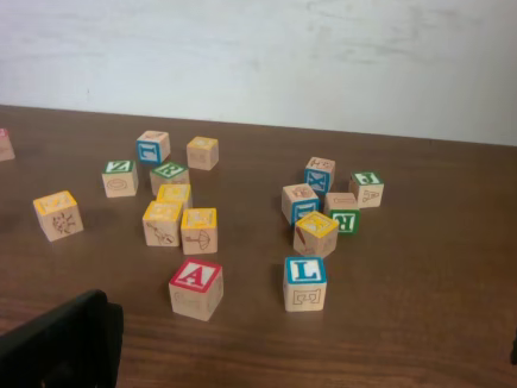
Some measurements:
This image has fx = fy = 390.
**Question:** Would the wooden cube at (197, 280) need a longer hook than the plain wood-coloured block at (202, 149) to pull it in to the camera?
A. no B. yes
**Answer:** A.

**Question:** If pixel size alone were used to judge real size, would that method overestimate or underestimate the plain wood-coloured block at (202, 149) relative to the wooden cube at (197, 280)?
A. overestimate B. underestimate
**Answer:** B.

